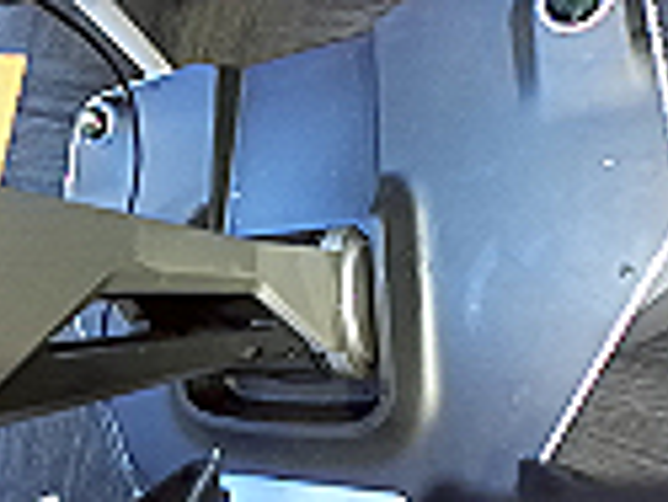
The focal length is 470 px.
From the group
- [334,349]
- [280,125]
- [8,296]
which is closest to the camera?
[8,296]

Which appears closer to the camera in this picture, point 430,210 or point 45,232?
point 45,232

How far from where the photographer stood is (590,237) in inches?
15.21

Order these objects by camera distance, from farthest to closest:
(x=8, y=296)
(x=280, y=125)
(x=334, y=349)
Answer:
1. (x=280, y=125)
2. (x=334, y=349)
3. (x=8, y=296)

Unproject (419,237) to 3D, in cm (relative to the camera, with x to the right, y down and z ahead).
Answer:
(7.6, -1.2, 43.0)

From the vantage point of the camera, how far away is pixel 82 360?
0.541ft

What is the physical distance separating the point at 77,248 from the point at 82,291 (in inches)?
0.59

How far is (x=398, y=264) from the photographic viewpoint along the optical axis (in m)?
0.430

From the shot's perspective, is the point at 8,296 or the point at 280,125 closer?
the point at 8,296

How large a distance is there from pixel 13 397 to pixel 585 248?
392 mm

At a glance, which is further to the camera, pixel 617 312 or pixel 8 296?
pixel 617 312

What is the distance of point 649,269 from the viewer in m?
0.368

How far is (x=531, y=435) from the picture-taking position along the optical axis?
1.214 feet

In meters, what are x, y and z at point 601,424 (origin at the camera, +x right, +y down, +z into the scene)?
(0.340, 0.223, 0.621)

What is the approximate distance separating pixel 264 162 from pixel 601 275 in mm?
350

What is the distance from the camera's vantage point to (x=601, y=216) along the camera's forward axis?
1.272 ft

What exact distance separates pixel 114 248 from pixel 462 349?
30.9 cm

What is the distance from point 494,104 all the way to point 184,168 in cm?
34.0

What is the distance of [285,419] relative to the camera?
1.389 ft

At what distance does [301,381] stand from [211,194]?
0.757ft

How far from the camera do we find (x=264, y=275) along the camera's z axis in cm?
27.2

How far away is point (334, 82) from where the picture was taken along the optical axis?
0.535 m

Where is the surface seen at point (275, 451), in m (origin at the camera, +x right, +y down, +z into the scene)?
(-0.055, 0.185, 0.426)
